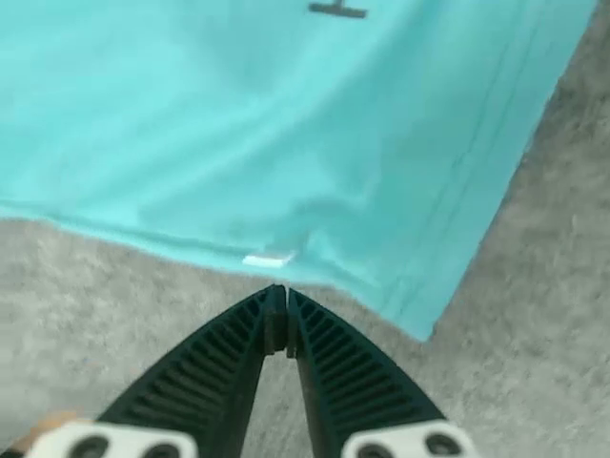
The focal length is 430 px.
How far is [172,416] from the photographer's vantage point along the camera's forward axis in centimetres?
8.1

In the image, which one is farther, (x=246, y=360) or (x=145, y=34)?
(x=145, y=34)

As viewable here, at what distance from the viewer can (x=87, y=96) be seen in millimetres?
153

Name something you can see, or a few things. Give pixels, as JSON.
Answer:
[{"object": "small white tag", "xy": [266, 260]}]

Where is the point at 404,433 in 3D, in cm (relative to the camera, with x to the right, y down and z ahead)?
(1.6, 3.5, 7.4)

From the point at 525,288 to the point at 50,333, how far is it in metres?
0.224

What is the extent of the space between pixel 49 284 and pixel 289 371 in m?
0.119

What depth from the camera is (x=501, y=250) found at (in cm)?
17.4

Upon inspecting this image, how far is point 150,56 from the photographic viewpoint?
14.4cm

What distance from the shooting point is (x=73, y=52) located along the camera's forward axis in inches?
5.76

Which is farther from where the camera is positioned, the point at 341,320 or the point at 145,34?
the point at 145,34

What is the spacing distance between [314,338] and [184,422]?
3.8 cm

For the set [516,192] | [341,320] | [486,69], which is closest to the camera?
[341,320]

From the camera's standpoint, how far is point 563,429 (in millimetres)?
223

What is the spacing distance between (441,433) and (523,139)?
112 millimetres

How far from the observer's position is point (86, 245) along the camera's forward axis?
0.186 metres

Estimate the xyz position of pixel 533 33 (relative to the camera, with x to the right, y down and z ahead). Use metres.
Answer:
(0.069, -0.061, 0.135)

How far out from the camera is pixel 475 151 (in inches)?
5.77
